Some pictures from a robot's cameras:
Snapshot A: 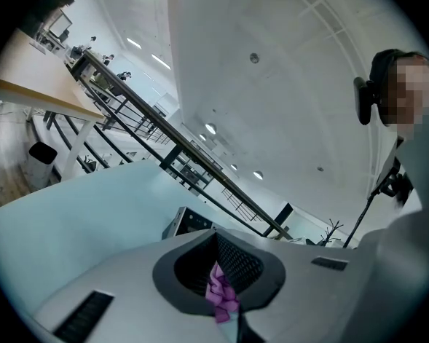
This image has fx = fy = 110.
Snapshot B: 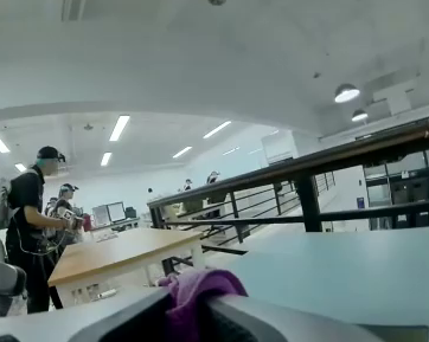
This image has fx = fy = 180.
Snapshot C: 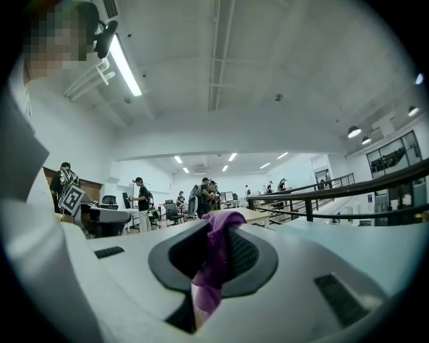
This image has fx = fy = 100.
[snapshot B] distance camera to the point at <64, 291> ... 0.46 meters
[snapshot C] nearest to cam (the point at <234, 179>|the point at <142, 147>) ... the point at <142, 147>
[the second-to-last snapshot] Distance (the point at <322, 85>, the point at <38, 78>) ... 5.22 meters
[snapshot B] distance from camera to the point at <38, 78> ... 1.21 meters
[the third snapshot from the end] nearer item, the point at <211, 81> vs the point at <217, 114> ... the point at <211, 81>
